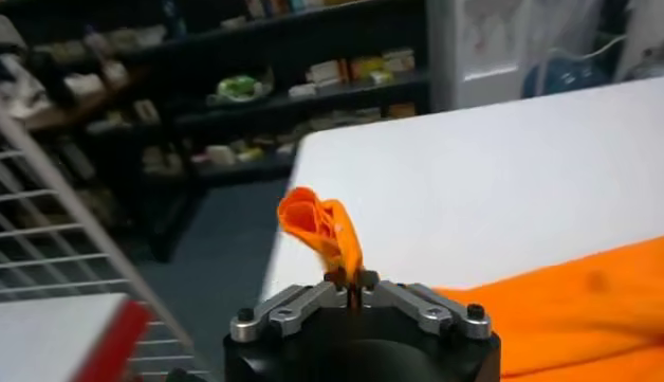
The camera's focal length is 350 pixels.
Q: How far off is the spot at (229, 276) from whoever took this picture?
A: 1.54 meters.
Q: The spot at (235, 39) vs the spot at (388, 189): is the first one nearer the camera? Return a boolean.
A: False
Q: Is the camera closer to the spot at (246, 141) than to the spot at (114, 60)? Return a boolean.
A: False
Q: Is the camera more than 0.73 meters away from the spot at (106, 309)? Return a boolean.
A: False
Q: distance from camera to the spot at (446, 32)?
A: 1.53 meters.
